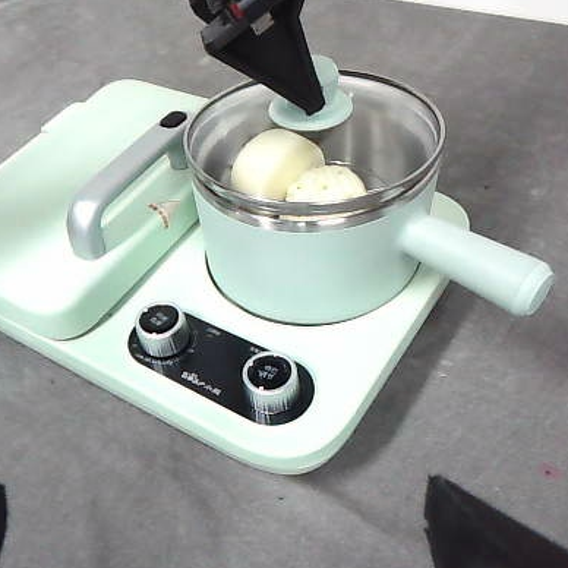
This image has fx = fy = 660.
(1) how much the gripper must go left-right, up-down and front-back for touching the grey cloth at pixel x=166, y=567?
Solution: 1.2 in to the left; 7.8 in down; 8.6 in forward
